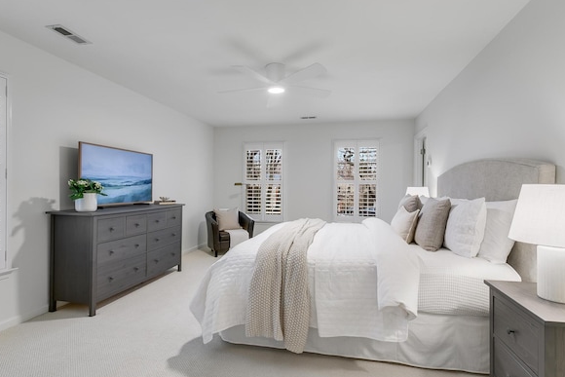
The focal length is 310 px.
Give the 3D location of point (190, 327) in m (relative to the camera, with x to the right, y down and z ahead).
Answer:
(-0.80, 1.21, 2.67)

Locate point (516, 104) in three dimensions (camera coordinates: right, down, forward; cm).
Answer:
(176, -63, 235)

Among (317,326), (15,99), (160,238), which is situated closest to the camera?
(317,326)

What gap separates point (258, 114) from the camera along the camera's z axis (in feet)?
18.2

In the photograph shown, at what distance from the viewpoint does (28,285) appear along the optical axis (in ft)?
9.35

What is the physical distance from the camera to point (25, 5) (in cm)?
225

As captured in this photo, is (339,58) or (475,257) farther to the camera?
(339,58)

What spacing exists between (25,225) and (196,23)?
236cm

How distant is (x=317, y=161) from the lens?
247 inches

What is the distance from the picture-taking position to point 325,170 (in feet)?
20.5

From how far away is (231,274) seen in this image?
2.24 m

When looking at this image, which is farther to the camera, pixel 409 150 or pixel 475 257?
pixel 409 150

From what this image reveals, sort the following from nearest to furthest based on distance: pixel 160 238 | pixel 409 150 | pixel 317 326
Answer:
pixel 317 326 → pixel 160 238 → pixel 409 150

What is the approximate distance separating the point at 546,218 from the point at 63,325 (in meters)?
3.53

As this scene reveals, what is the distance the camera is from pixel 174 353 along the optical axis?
226 cm

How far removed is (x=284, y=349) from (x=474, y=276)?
1414mm

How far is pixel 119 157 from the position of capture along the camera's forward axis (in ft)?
12.6

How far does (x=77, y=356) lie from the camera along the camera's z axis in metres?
2.20

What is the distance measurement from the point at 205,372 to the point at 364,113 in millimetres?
4633

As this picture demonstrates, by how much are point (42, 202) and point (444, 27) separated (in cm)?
392

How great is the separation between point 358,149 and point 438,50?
3243 millimetres

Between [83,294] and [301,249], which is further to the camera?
[83,294]

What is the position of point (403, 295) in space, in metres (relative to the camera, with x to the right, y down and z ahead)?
(0.73, 0.64, 1.85)
